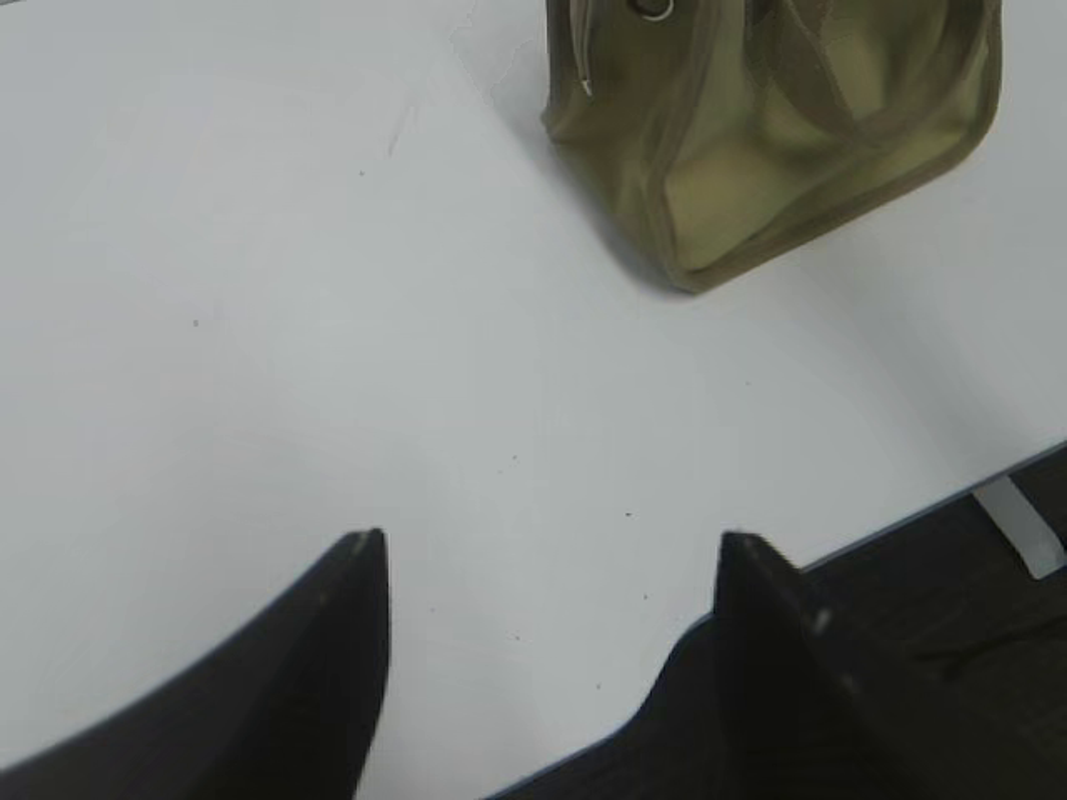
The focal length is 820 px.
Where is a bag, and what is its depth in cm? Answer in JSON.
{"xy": [784, 134], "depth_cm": 39.3}
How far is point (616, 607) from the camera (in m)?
0.34
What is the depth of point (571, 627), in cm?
33.8
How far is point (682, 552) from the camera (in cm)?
35.2
